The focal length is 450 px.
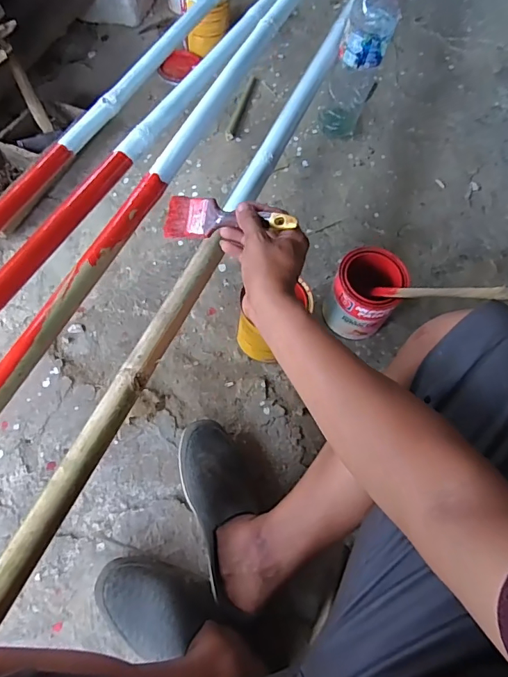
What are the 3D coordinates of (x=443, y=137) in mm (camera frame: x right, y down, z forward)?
(410, -439, 981)

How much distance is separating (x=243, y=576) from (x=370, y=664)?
0.199 meters

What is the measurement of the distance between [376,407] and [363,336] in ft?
1.303

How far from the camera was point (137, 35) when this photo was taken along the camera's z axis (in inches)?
40.18

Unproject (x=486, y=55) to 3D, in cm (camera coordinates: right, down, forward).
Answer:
(56.2, -68.5, 108.8)

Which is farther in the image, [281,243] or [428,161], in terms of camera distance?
[428,161]

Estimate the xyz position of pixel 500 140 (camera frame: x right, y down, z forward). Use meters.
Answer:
(0.531, -0.429, 0.979)

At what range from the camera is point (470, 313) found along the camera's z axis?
466 millimetres

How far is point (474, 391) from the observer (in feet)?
1.392

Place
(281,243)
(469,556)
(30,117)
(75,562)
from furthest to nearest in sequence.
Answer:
1. (30,117)
2. (75,562)
3. (281,243)
4. (469,556)

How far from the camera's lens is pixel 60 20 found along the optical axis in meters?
0.900

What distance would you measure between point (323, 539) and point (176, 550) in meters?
0.242

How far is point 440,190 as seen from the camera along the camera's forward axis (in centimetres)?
92.1

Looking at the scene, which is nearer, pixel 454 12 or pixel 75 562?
pixel 75 562

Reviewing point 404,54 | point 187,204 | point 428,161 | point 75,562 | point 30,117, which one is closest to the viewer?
point 187,204

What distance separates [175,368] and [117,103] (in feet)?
1.493

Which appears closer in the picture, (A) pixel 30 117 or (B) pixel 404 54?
(A) pixel 30 117

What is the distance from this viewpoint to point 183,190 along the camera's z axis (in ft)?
2.885

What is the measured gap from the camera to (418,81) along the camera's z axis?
1042mm

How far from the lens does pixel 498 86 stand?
1055mm

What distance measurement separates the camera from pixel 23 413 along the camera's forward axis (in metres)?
0.701

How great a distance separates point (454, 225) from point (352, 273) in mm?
262

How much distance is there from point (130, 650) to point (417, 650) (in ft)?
1.293
